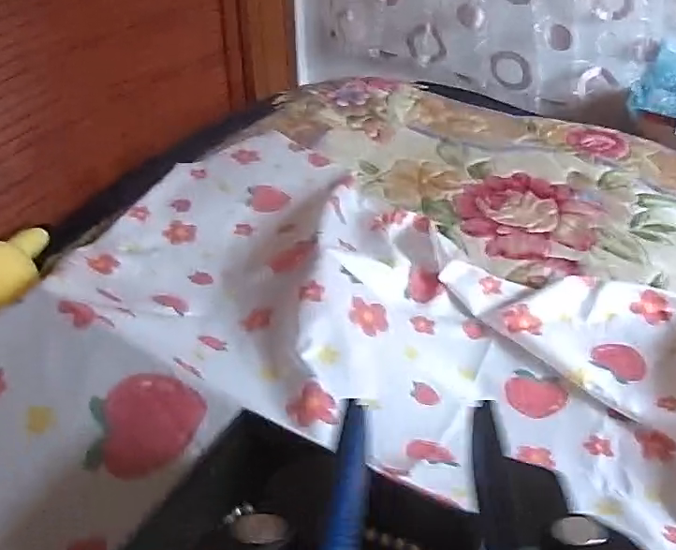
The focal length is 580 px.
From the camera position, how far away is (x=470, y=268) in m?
0.839

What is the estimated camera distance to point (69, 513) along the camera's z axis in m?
0.285

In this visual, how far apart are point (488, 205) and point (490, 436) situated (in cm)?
94.8

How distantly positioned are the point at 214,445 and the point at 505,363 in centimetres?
52.4

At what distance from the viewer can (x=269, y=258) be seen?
81.4 centimetres

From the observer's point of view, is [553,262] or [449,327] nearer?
[449,327]

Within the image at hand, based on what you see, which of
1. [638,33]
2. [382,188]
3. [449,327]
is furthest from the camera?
[638,33]

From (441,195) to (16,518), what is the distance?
896 millimetres

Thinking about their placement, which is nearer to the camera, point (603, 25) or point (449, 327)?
point (449, 327)

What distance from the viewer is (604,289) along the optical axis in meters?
0.784

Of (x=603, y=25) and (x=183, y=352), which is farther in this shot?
(x=603, y=25)

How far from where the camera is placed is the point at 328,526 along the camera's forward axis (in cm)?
8.1

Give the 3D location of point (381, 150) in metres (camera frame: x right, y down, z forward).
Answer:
(0.086, -0.256, 1.167)

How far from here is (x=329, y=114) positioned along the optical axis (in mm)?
1234

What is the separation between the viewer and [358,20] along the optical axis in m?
2.072

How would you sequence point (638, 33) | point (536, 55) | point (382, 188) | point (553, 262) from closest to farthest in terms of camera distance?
point (553, 262)
point (382, 188)
point (638, 33)
point (536, 55)

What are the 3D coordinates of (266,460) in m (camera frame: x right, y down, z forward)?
(-0.036, 0.089, 0.267)

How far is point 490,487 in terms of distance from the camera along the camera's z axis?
0.088m

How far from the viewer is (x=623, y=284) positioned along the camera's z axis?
0.785m

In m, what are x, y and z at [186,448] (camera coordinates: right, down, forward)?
(-0.090, 0.100, 0.319)

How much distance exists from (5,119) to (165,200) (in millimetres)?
321

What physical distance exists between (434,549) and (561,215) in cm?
85.2

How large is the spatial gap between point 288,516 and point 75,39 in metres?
1.034
